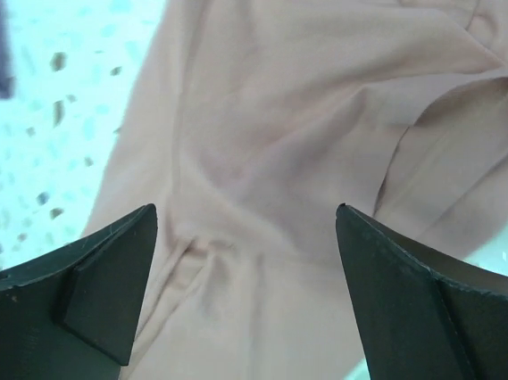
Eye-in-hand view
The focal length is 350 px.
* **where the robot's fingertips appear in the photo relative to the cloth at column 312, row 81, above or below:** below
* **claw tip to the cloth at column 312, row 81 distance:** 4.0 inches
